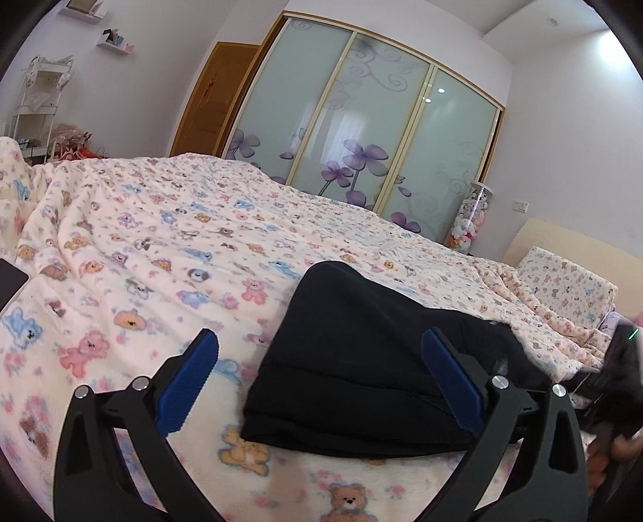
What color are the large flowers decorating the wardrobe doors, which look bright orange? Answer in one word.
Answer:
Purple
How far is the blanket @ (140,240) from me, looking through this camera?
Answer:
10.8 inches
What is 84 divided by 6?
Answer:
14
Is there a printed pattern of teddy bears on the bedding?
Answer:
Yes, the bedding is printed with teddy bears.
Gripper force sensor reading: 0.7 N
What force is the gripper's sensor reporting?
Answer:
0.7 N
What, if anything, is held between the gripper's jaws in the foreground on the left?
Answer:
Nothing, the jaws are open
